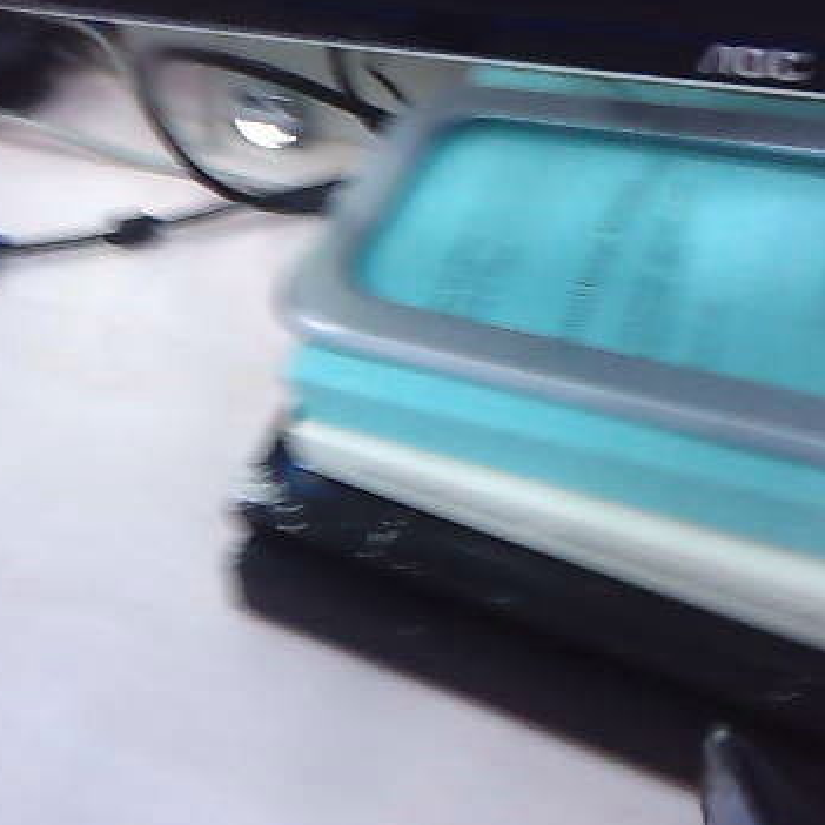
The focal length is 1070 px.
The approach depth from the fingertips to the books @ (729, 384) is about 19.3 cm.
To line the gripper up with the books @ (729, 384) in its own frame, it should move 10.1 cm to the right and 9.1 cm down.
